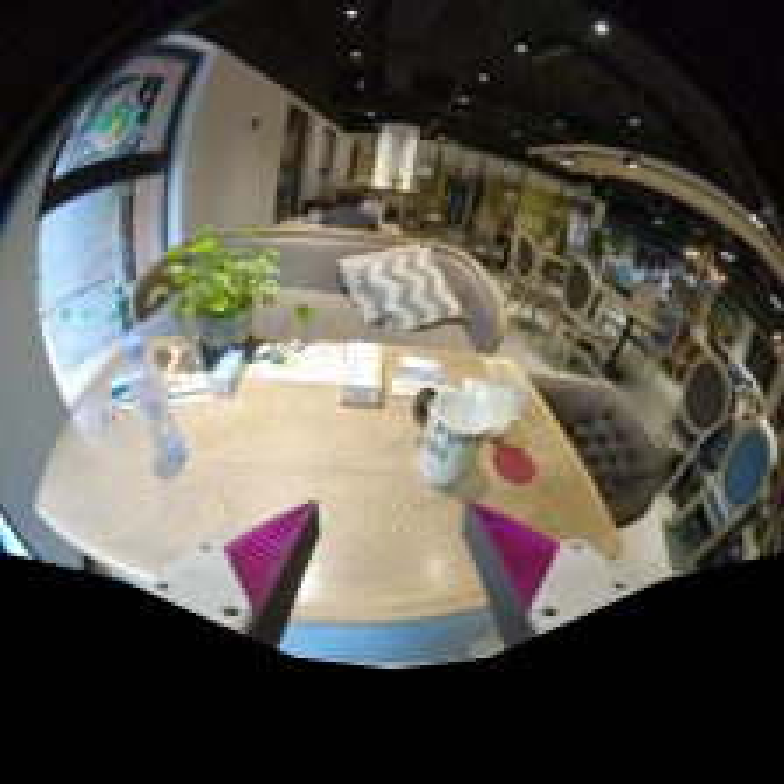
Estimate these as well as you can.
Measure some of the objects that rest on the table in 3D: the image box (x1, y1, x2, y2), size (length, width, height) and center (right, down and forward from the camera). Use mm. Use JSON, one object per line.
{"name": "white mug", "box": [413, 388, 494, 486], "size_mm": [128, 99, 131], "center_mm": [72, 66, 468]}

